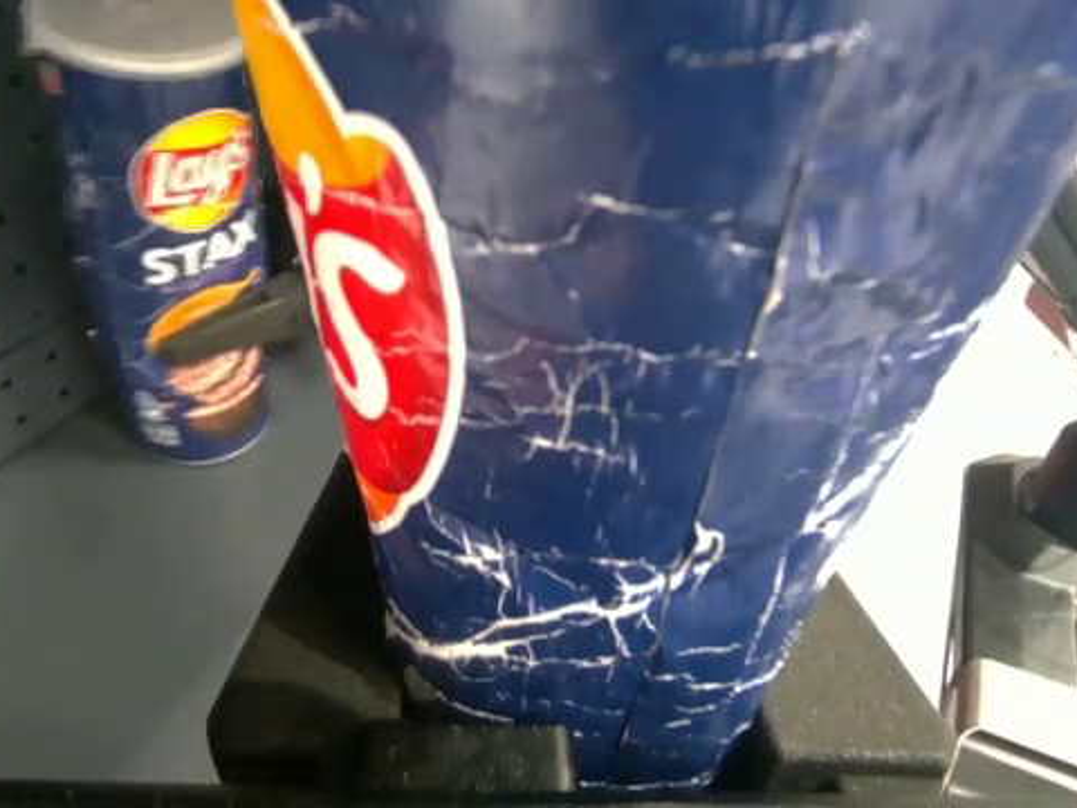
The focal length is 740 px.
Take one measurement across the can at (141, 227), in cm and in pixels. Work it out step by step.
True size ≈ 7.0 cm
Endpoints: (75, 242), (259, 201)
Size in the image = √((259 − 75)² + (242 − 201)²) = 189 px
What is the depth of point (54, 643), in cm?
29.0
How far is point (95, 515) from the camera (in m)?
0.335
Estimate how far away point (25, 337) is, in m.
0.329
